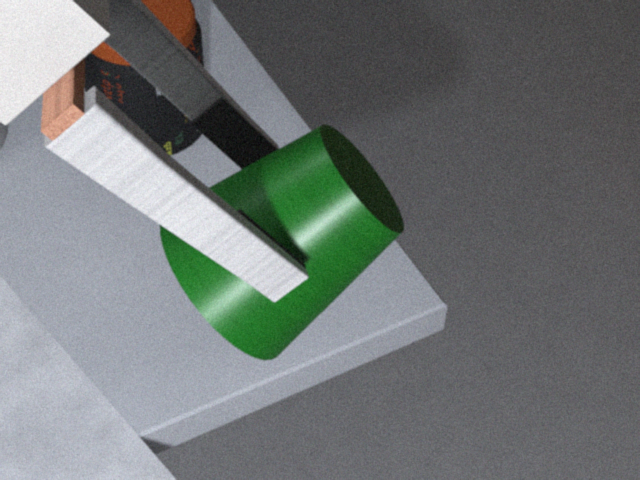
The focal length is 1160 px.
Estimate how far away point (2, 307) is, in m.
0.765
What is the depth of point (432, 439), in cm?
177.5
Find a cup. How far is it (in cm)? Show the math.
Pixel: (305, 218)
Edges: (234, 173), (333, 300)
Span in the image = √((333 - 234)² + (300 - 173)²) = 161 px
True span ≈ 6.8 cm
Depth = focal length · true span / span in the image = 1160 · 6.8 / 161 = 49.0 cm
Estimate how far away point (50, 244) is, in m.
0.803
